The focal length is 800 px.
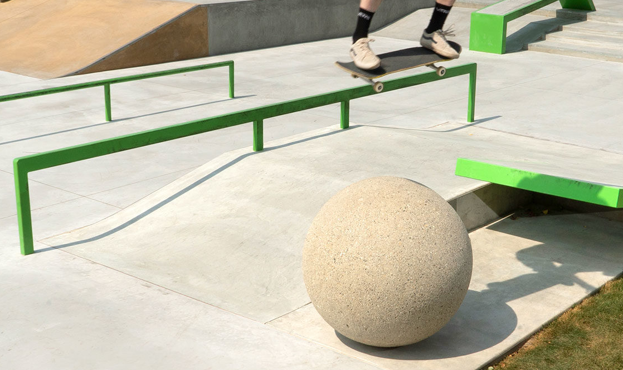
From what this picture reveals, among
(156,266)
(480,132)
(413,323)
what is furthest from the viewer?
(480,132)

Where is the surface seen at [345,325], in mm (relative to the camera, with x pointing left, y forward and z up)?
(-205, 4807, -833)

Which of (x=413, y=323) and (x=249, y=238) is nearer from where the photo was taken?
(x=413, y=323)

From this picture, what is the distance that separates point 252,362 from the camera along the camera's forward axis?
4778 millimetres

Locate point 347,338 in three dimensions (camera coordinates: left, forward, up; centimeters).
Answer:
(-23, 515, -97)

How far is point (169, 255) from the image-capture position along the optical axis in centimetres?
632

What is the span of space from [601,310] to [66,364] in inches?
141

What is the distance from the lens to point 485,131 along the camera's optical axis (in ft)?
33.7

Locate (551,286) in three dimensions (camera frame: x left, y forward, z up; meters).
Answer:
(-1.80, 6.00, -0.76)

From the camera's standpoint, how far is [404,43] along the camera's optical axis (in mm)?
17246

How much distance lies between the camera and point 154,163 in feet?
29.1

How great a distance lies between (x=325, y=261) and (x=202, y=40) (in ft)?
36.6

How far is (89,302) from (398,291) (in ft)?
7.23

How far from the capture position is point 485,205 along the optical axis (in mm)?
7148

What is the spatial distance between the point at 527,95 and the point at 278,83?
4017mm

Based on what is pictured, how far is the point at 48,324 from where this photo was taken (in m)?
5.19

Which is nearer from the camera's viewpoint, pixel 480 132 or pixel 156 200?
pixel 156 200

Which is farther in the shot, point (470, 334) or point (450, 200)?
point (450, 200)

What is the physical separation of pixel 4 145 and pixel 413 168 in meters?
5.04

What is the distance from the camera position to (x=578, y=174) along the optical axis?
6.53 meters

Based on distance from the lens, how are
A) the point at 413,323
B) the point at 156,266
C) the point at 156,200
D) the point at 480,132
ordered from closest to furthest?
the point at 413,323 < the point at 156,266 < the point at 156,200 < the point at 480,132

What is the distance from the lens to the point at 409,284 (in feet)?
15.1

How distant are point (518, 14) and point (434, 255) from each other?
1182 centimetres
